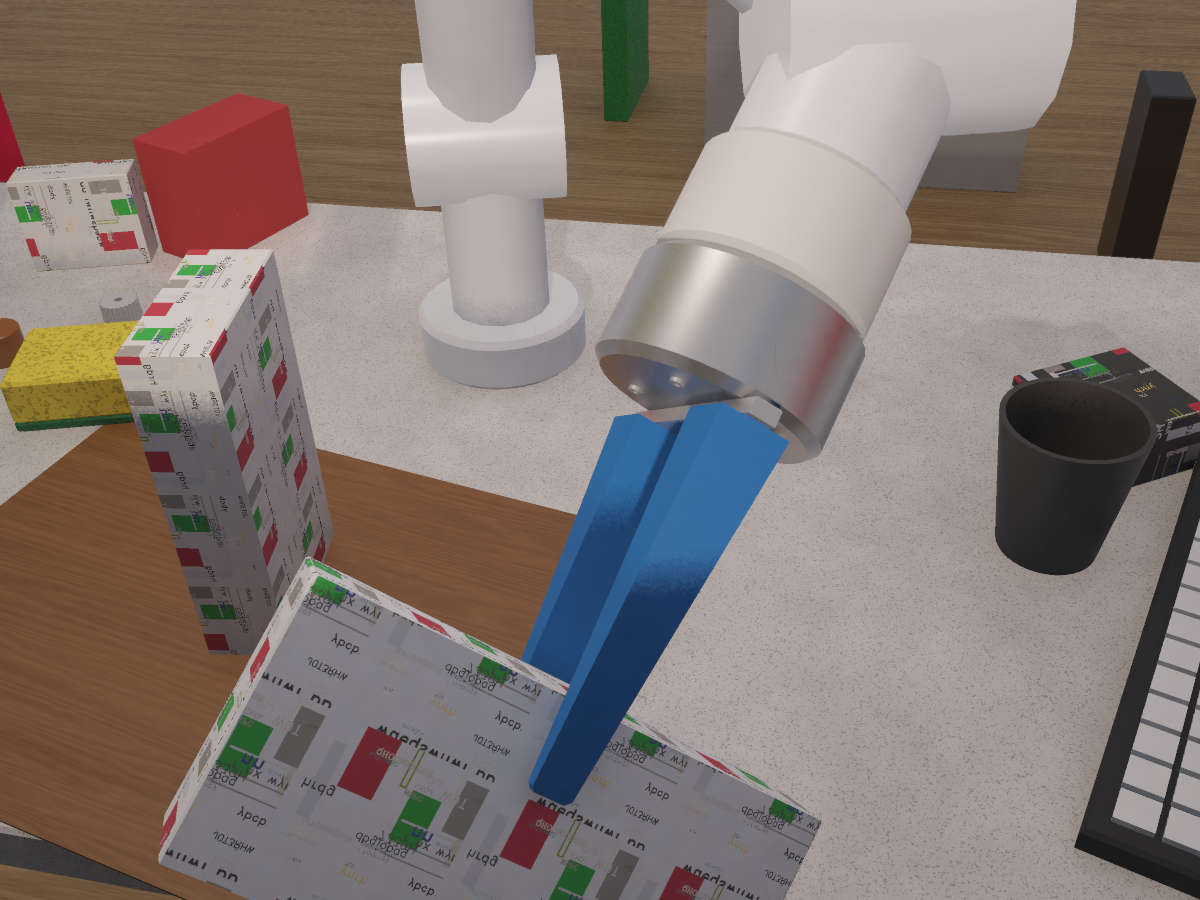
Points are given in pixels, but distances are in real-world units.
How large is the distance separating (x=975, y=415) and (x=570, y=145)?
286.7 centimetres

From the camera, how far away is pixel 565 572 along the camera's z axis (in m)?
0.384

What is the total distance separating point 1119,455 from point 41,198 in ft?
2.423

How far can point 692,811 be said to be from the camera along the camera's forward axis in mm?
351

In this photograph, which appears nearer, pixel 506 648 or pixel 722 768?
pixel 722 768

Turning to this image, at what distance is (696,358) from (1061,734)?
29.6 cm

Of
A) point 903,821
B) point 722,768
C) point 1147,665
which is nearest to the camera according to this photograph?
point 722,768

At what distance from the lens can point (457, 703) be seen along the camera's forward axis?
0.328 metres

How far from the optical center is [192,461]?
50.5cm

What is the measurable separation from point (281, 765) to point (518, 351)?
446 millimetres

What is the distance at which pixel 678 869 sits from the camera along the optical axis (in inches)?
13.80

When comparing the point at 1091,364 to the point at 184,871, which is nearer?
the point at 184,871

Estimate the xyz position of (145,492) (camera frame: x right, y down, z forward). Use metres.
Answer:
(-0.258, 0.024, 0.680)

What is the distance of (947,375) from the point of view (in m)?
0.753

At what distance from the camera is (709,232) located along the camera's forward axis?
0.355 meters

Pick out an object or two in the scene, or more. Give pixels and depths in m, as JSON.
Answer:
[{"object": "box", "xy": [83, 214], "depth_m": 0.877}, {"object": "gear", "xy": [120, 307], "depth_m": 0.824}]

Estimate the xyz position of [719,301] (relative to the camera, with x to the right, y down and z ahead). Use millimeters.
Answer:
(34, -42, 343)

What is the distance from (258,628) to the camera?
1.848 ft
